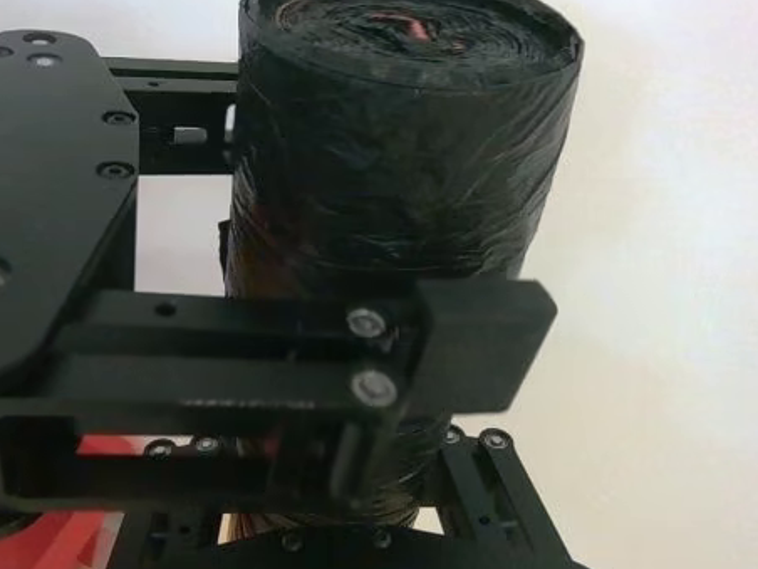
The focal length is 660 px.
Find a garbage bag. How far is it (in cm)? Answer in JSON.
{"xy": [401, 163], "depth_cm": 9.0}
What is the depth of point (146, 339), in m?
0.08
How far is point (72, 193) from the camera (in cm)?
8.1
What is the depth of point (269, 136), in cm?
9.8
